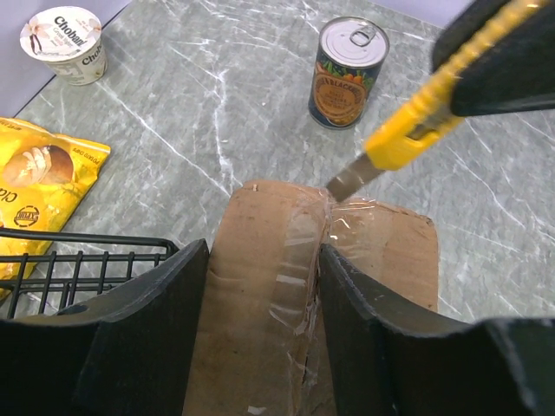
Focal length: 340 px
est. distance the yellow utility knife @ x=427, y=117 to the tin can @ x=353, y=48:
28.4 centimetres.
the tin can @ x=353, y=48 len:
12.4 centimetres.
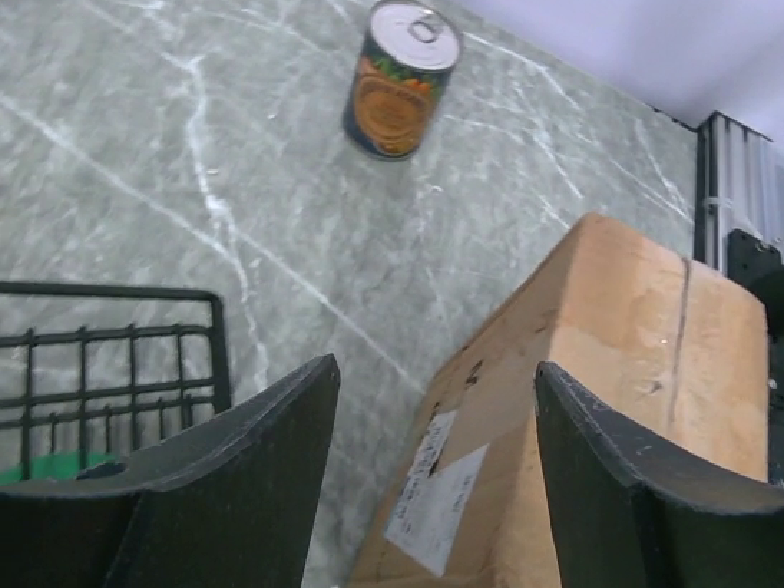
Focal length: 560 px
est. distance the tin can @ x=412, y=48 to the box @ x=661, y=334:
29.7 centimetres.
